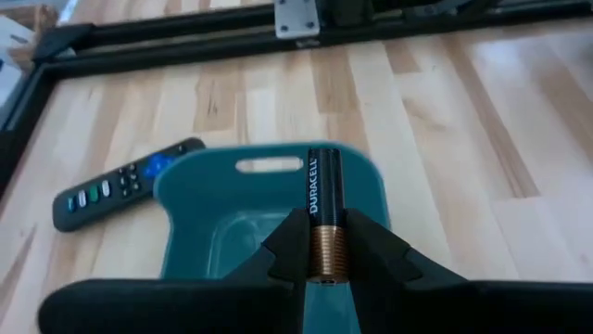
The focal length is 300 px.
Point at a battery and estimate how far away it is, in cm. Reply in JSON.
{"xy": [328, 261], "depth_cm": 8.6}
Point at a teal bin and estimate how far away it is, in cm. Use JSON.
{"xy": [227, 205], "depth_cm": 23.4}
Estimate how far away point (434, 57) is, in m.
0.330
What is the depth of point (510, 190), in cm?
24.6
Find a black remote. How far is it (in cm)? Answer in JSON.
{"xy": [102, 196], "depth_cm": 25.4}
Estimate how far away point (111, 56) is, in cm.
35.6
